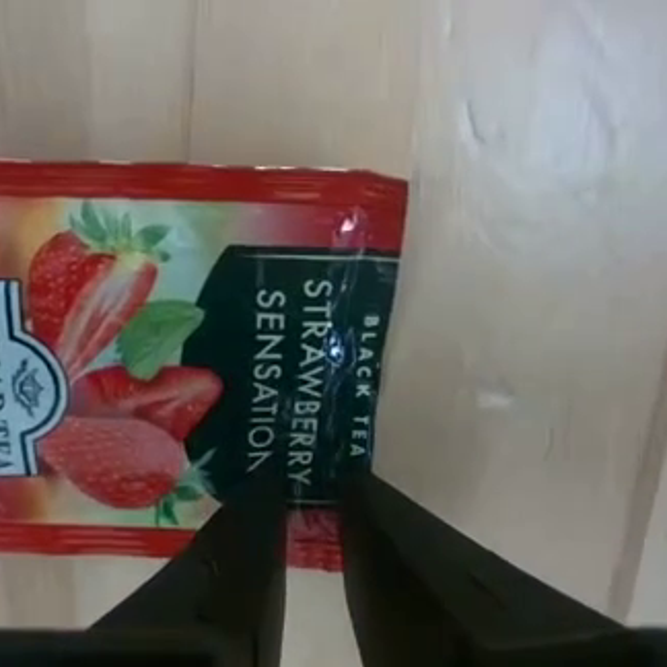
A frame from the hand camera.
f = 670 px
The flat red foil strawberry sachet near 132,350 lies to the gripper's left.
From where the picture was taken, the flat red foil strawberry sachet near 132,350 is about 8.9 centimetres away.
For the arm to point straight at the flat red foil strawberry sachet near 132,350, its up/down shift in the gripper's own frame is 2.7 centimetres up.
